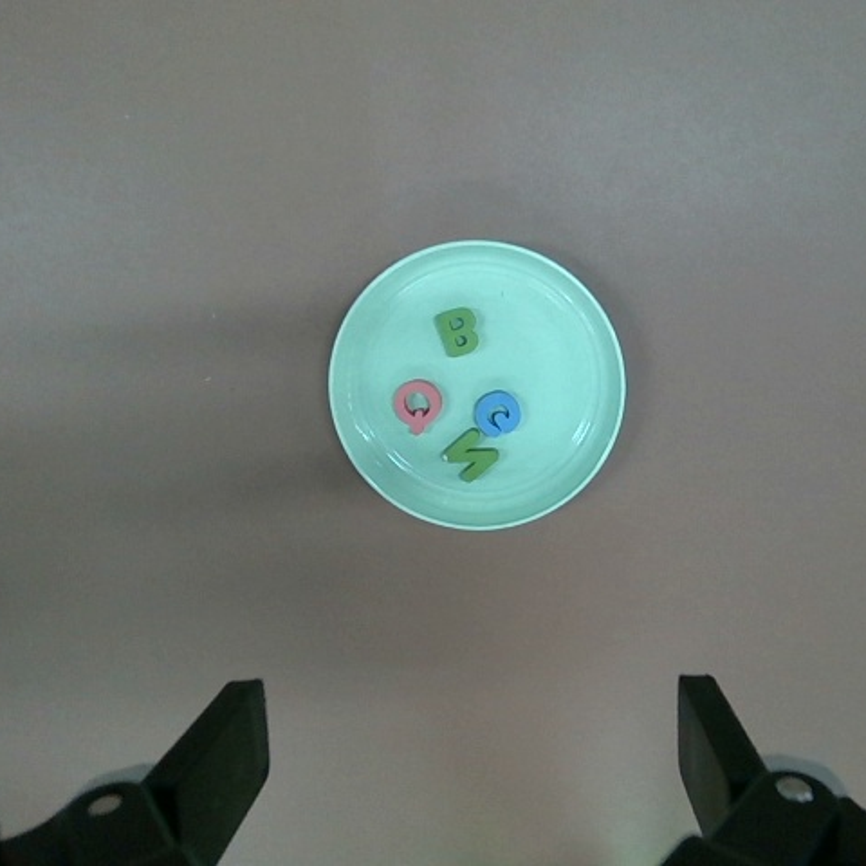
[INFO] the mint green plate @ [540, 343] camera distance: 48 centimeters
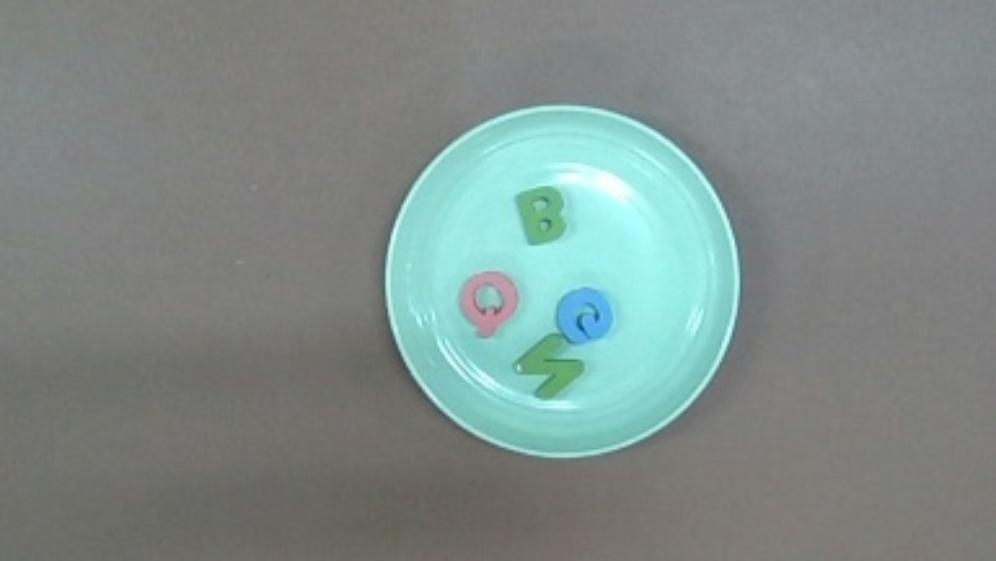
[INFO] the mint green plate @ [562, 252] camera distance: 58 centimeters
